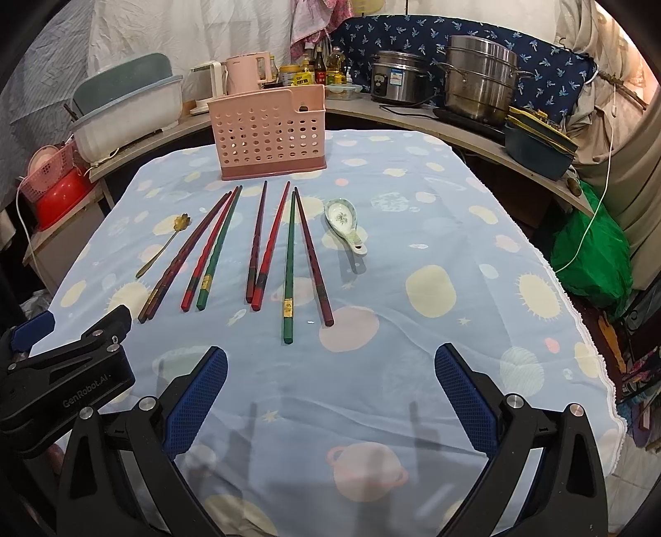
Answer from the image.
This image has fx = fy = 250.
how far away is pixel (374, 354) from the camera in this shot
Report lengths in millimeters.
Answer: about 182 millimeters
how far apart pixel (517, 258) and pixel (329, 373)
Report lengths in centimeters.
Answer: about 25.4 centimeters
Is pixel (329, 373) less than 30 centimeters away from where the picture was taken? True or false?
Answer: true
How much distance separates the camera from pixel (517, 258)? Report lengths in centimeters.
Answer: about 24.9 centimeters
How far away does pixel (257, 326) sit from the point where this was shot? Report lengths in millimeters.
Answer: about 203 millimeters
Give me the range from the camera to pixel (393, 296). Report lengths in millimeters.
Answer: about 219 millimeters
